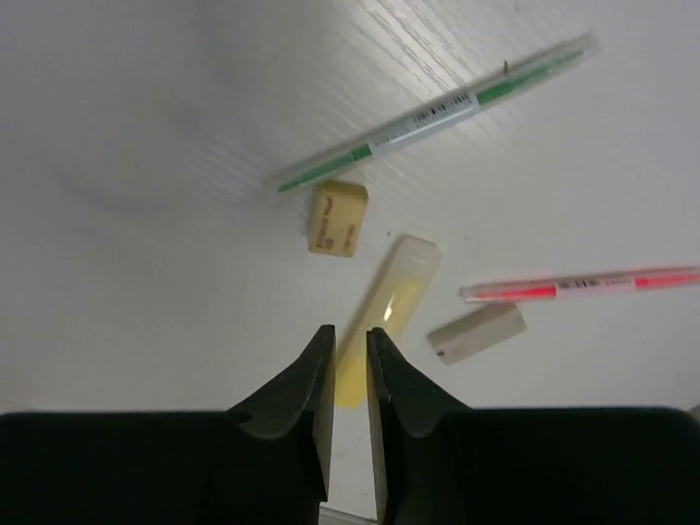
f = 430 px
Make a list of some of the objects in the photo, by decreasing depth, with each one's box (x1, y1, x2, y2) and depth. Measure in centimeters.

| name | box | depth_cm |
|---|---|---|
| beige eraser | [428, 303, 526, 365] | 24.7 |
| red pen | [460, 268, 700, 302] | 24.4 |
| yellow glue stick | [336, 235, 441, 408] | 22.6 |
| beige eraser | [308, 180, 369, 257] | 19.2 |
| green pen | [273, 33, 598, 194] | 18.0 |

